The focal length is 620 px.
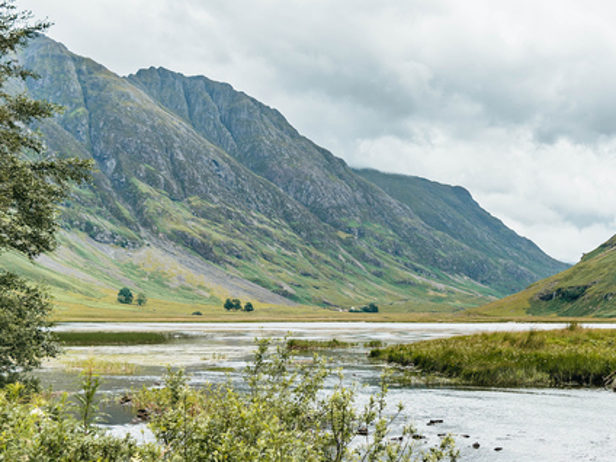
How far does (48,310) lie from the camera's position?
34004 millimetres

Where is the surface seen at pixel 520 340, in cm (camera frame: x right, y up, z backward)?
(2226, -1149, -6264)

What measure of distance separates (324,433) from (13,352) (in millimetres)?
22934

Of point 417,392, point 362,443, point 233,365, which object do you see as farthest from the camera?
point 233,365

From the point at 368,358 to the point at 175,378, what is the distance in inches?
2484

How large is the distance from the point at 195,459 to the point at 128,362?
54639 mm

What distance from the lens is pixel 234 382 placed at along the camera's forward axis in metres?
44.5

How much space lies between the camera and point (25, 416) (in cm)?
1016

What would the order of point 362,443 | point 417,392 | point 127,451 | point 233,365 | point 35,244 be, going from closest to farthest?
point 127,451
point 362,443
point 35,244
point 417,392
point 233,365

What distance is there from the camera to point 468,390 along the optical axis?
46.1 metres

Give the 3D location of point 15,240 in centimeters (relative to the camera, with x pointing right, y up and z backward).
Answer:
(-1365, -44, -3230)

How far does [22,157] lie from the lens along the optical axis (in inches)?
1408

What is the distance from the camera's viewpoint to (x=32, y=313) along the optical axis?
1287 inches

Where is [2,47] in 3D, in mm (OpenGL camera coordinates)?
(-15839, 9732, -35817)

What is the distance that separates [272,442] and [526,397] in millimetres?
34813

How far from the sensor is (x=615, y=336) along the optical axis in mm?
67479

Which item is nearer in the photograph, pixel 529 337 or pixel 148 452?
pixel 148 452

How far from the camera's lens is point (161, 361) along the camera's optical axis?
65633mm

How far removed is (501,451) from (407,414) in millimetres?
8921

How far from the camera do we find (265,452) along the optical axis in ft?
34.4

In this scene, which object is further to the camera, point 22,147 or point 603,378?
point 603,378

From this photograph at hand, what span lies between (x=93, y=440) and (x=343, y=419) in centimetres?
466
